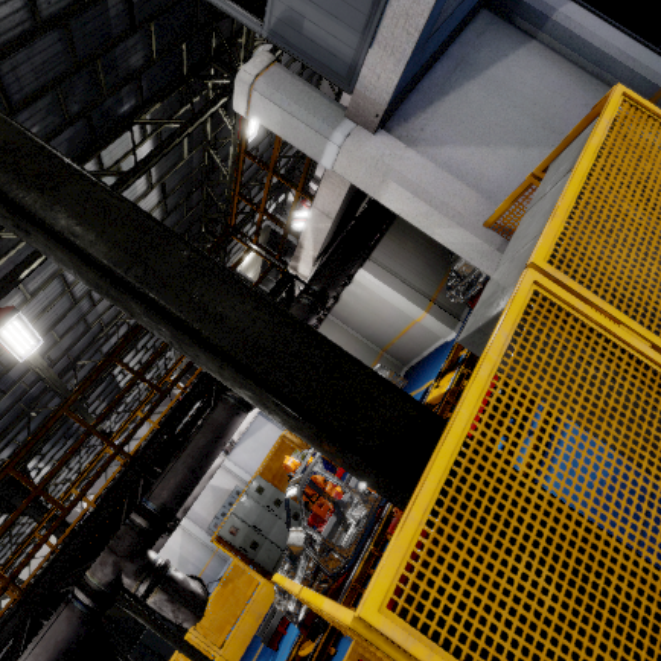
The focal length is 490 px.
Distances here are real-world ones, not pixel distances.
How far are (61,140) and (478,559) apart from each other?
32.3 ft

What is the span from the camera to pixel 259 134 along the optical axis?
58.1ft

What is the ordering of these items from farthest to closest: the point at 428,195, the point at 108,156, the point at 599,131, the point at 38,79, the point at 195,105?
the point at 195,105 > the point at 108,156 > the point at 38,79 > the point at 428,195 > the point at 599,131

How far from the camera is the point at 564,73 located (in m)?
7.01

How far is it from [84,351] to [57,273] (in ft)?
15.6

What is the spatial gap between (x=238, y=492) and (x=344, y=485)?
22.1 m

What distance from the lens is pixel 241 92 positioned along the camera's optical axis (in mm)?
5423

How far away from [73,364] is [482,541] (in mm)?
15797

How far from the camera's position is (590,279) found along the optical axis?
310cm

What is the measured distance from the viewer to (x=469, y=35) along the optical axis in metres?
6.81

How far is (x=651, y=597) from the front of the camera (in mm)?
2534

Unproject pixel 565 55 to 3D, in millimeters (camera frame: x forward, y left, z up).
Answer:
(7181, -3413, 4023)

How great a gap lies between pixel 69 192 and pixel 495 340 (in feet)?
7.75

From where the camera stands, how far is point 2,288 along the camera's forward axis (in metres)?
8.22

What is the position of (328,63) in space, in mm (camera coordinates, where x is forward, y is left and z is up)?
(5056, 34, 2827)

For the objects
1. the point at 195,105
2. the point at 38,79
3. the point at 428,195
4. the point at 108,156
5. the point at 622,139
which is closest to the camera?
the point at 622,139

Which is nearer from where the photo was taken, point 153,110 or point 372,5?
point 372,5

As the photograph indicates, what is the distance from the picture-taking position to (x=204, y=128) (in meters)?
13.6

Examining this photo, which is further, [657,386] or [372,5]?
[372,5]

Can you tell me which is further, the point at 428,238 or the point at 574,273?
the point at 428,238

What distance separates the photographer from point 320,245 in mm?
7587

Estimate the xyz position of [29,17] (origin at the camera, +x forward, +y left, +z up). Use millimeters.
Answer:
(6781, 4428, 4607)

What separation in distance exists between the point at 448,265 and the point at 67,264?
13.0 metres
